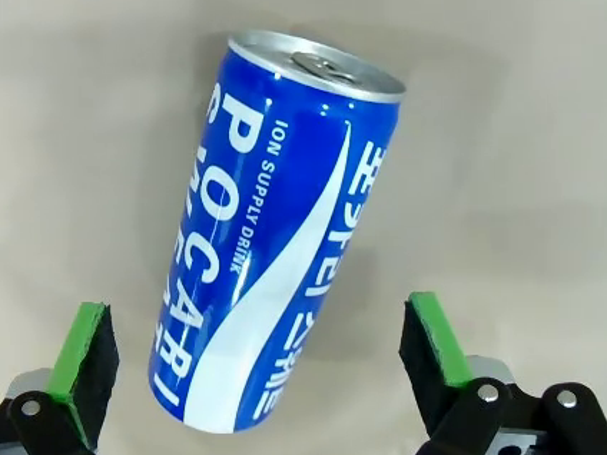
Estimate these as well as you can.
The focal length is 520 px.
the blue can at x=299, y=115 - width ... 0.05 m
